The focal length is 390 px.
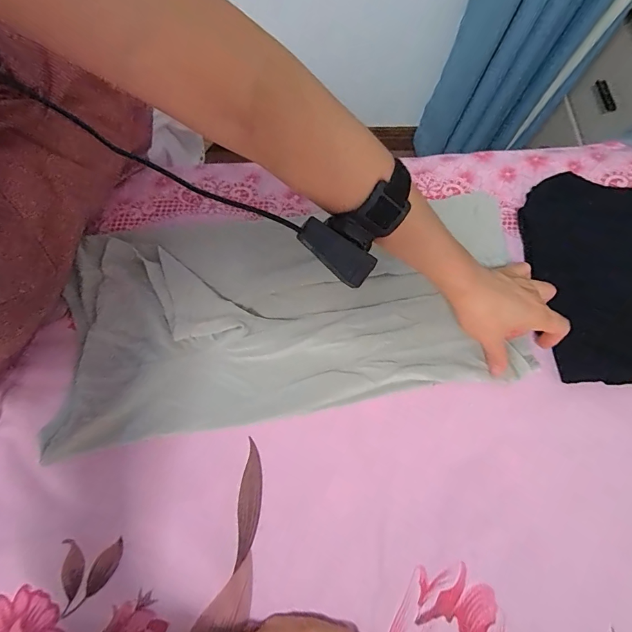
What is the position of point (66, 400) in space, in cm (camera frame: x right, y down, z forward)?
(-27.2, 9.2, 42.1)

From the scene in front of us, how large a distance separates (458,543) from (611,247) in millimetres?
382

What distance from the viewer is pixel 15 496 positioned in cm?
39.6

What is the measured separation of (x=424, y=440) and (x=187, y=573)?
27.3 centimetres

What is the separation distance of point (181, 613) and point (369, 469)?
225 mm

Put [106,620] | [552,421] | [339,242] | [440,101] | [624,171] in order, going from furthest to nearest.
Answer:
[440,101]
[624,171]
[552,421]
[106,620]
[339,242]

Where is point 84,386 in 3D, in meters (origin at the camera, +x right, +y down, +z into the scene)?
(-0.250, 0.077, 0.418)

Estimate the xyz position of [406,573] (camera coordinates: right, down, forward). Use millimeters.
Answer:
(90, 256, 384)

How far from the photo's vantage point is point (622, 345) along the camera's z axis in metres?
0.435

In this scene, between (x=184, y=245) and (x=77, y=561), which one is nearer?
(x=77, y=561)

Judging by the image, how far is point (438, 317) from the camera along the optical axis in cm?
44.8

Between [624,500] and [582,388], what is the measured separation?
4.64 inches

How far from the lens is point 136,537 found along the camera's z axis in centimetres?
38.6

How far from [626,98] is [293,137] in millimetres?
788

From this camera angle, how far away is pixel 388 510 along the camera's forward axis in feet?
1.301

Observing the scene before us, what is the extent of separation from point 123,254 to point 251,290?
0.523 ft

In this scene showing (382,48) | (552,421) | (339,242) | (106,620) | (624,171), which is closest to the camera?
(339,242)

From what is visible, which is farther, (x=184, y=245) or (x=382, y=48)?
(x=382, y=48)

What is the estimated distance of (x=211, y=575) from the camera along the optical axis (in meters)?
0.371

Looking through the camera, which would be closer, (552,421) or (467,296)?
(467,296)

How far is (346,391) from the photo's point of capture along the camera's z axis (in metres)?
0.422

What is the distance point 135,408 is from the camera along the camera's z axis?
1.349ft

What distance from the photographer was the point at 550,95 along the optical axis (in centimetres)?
86.1
